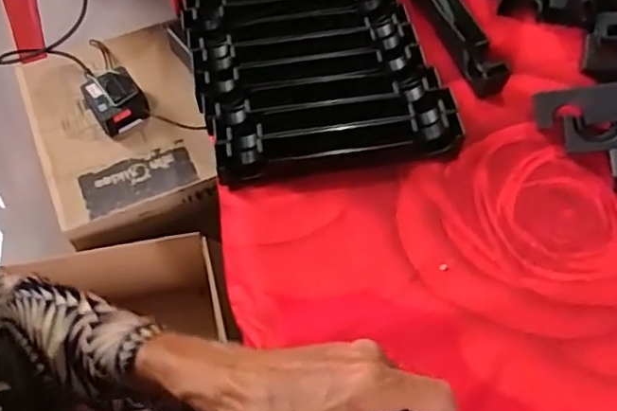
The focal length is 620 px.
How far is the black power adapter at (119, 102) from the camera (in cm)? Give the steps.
Edges: (88, 76), (121, 133)
True size ≈ 9.4 cm
Size in pixels = √((121 − 88)² + (133 − 76)²) = 66 px
Distance from the camera = focal length × true size / size in pixels = 620 × 9.4 / 66 = 88.3 cm
